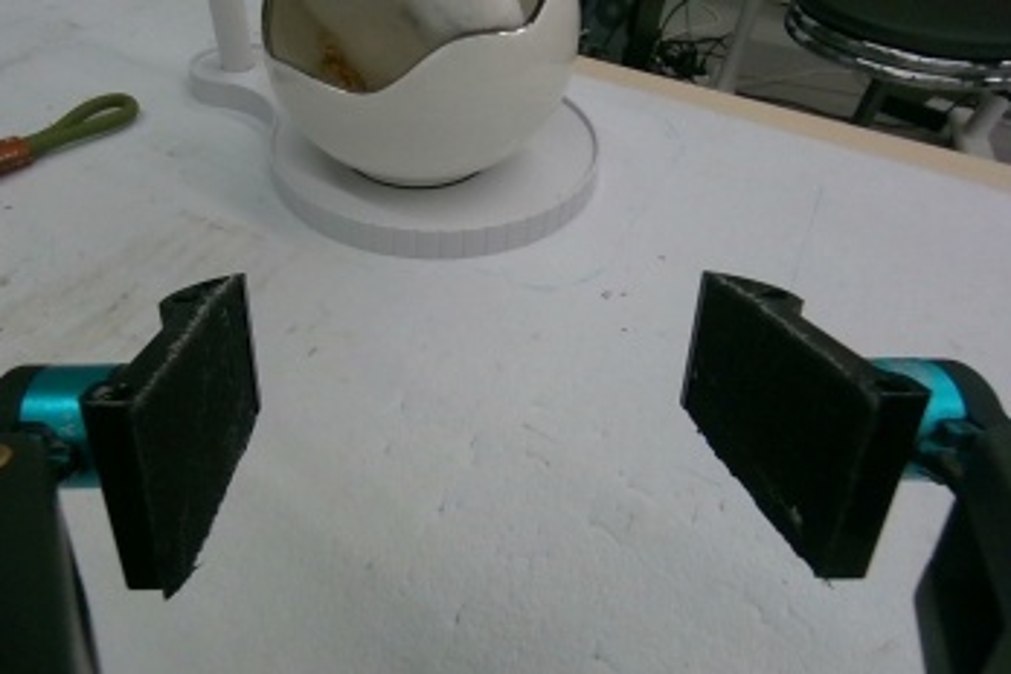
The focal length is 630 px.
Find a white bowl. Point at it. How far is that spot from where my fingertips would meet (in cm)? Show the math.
Where the fingertips would meet: at (470, 384), depth ≈ 11.2 cm
White bowl: at (422, 132), depth ≈ 24.2 cm
Ahead = object depth - fingertip depth = 24.2 - 11.2 = 13.0 cm
Right of the fingertips ≈ -0.8 cm
Down from the fingertips ≈ -8.9 cm
Total distance = √(ahead² + right² + down²) = √(13.0² + (-0.8)² + (-8.9)²) = 15.8 cm
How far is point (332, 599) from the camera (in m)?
0.17
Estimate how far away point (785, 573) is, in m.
0.18
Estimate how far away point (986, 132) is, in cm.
150.2
